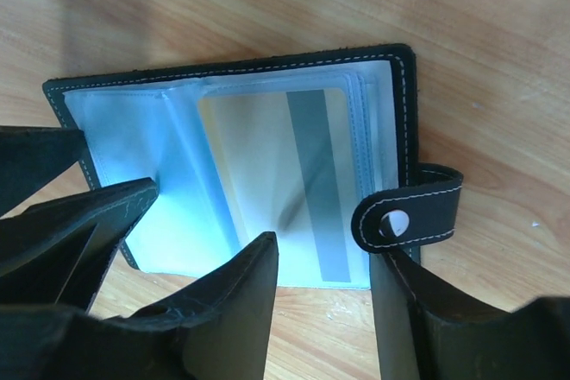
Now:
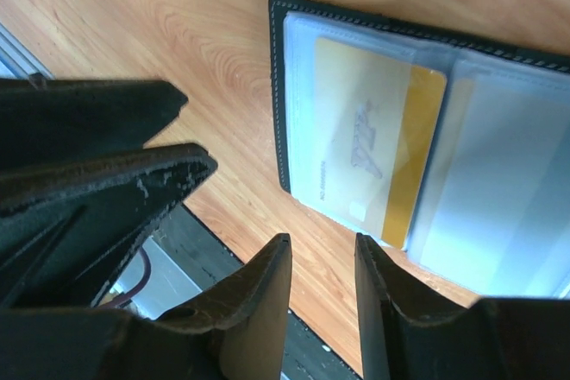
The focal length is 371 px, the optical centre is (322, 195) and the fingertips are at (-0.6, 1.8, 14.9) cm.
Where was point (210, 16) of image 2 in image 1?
out of view
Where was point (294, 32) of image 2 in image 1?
[74, 108]
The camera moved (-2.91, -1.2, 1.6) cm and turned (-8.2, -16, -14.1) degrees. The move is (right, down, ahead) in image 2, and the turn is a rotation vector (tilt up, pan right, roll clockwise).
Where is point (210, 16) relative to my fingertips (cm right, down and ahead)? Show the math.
Same point in image 1: out of view, so can't triangulate
Depth by eye ≈ 18.4 cm
Right of the camera = (x - centre x) * depth / focal length = (210 - 322) * 18.4 / 371 = -5.6 cm
Down from the camera = (y - centre y) * depth / focal length = (16 - 195) * 18.4 / 371 = -8.9 cm
Offset = (right, down, depth) - fingertips = (-5.6, -8.9, 18.4) - (-0.6, 1.8, 14.9) = (-5.0, -10.7, 3.5) cm
If I closed now, would that point be between the fingertips? no
